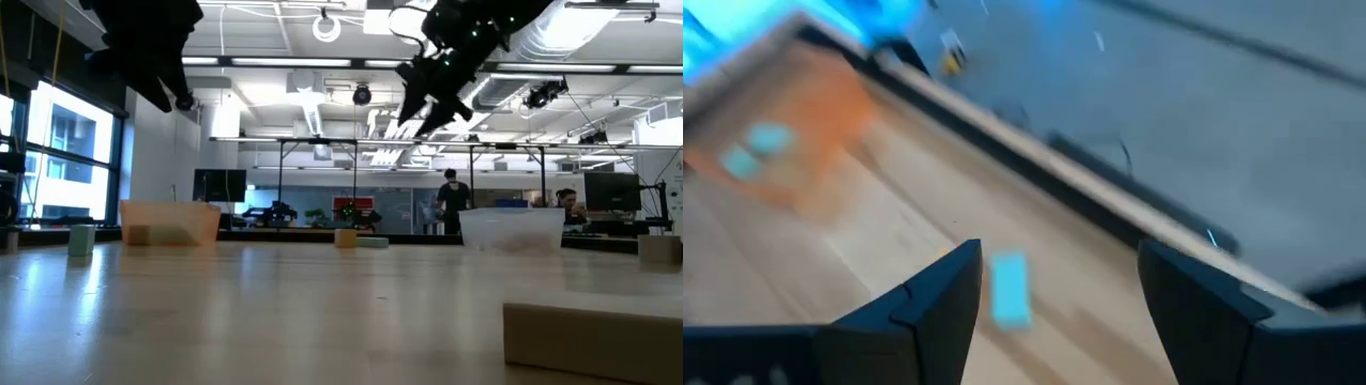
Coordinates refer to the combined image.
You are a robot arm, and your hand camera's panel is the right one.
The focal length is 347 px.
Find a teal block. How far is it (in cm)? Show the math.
Position in the image: (1009, 287)
Edges: (1011, 252), (1011, 329)
Span in pixels = 329 − 252 = 77 px
Physical span ≈ 6.9 cm
Distance = focal length × physical span / span in pixels = 347 × 6.9 / 77 = 31.1 cm
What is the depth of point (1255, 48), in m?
1.508
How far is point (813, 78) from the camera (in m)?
0.487
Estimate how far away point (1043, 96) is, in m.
1.576
